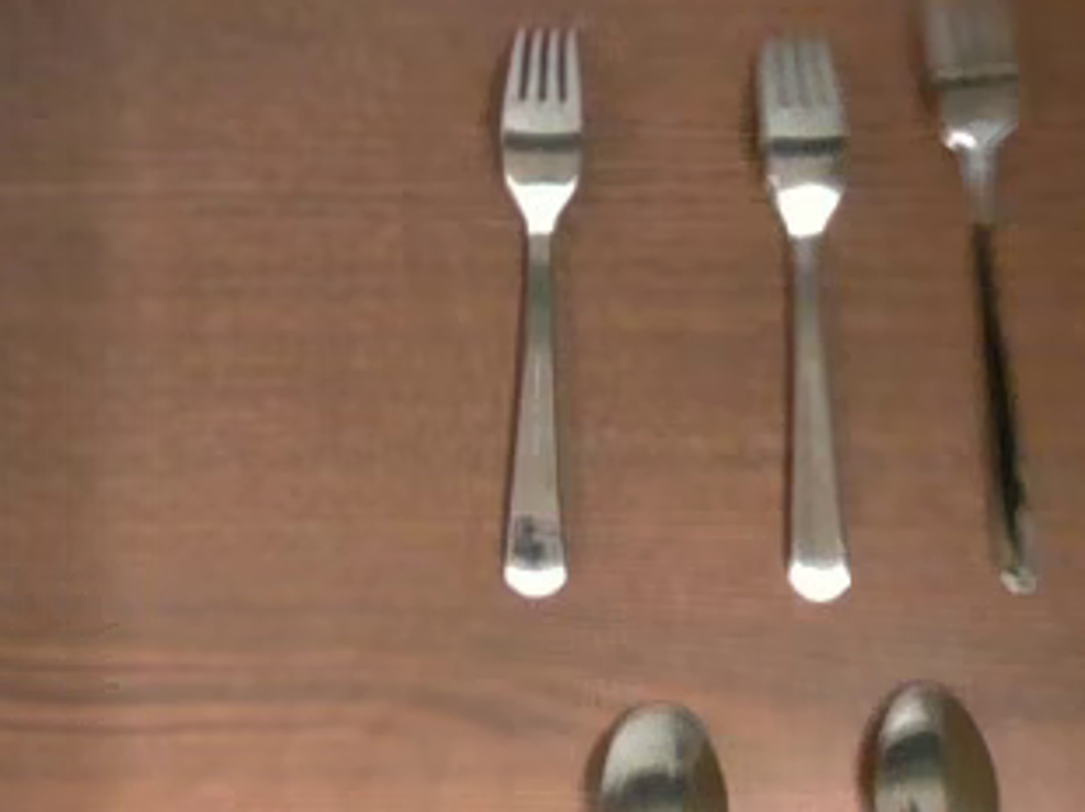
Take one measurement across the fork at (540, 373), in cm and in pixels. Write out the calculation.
True size ≈ 19.5 cm
Opposite edges: (540, 29), (540, 596)
Size in pixels = 596 - 29 = 567 px
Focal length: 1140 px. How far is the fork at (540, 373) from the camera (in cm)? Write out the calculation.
Depth = focal length · true size / size in pixels = 1140 · 19.5 / 567 = 39.2 cm
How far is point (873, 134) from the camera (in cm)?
39.6
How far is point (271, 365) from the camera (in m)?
0.382
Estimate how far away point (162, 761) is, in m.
0.371
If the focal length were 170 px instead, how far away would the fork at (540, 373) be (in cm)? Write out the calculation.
Depth = focal length · true size / size in pixels = 170 · 19.5 / 567 = 5.8 cm
